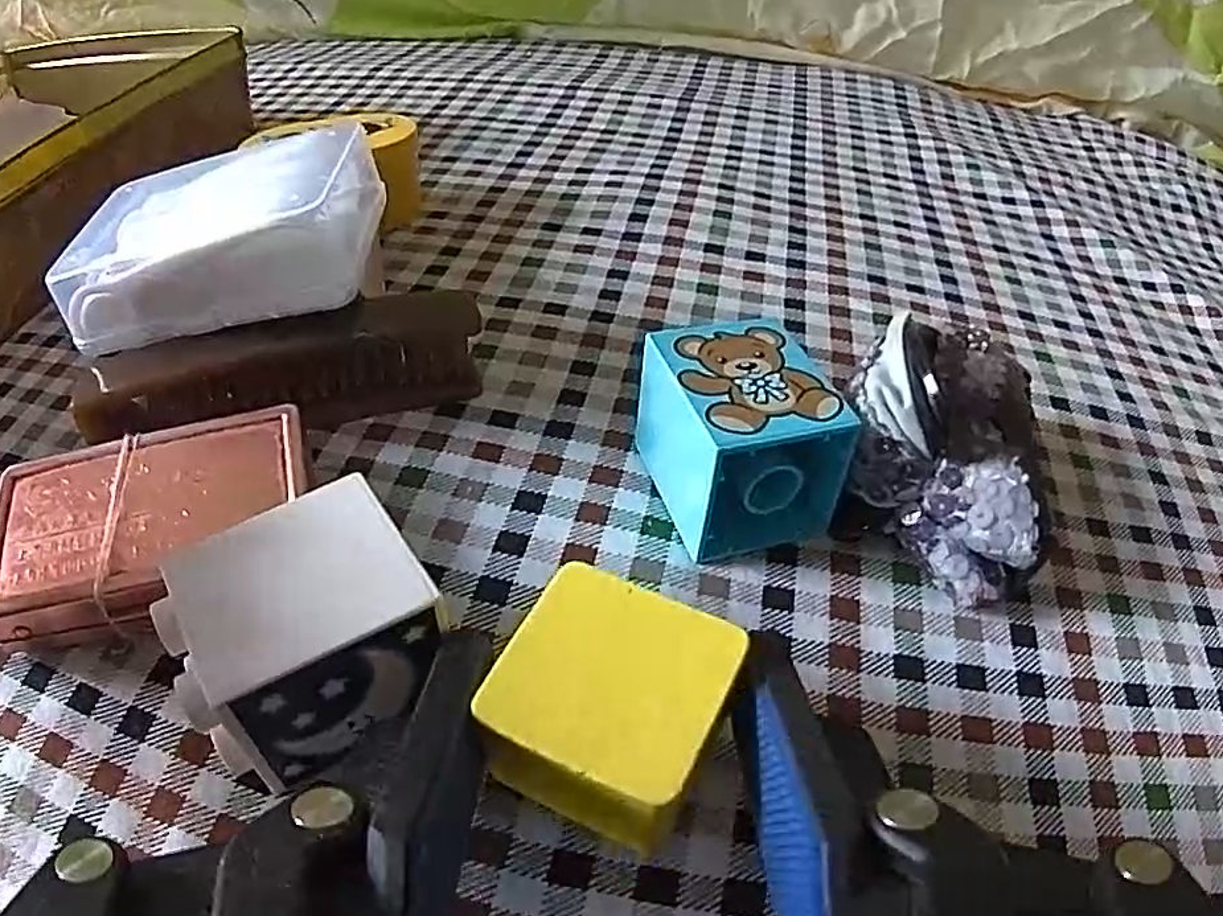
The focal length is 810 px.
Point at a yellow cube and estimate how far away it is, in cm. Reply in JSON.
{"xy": [612, 705], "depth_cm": 10.0}
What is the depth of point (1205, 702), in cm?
13.5
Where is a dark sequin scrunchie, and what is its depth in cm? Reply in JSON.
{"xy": [949, 473], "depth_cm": 14.7}
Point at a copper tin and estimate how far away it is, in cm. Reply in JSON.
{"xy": [143, 520], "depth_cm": 13.8}
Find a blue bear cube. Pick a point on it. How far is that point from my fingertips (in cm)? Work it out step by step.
Where the fingertips would meet: pixel (613, 667), depth ~ 12.9 cm
Blue bear cube: pixel (745, 434), depth ~ 14.5 cm
Ahead = object depth - fingertip depth = 14.5 - 12.9 = 1.6 cm
Right of the fingertips ~ 2.4 cm
Down from the fingertips ~ -3.8 cm
Straight-line distance = sqrt(ahead**2 + right**2 + down**2) = sqrt(1.6**2 + 2.4**2 + (-3.8)**2) = 4.8 cm
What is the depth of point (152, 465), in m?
0.148
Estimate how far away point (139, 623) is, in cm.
13.3
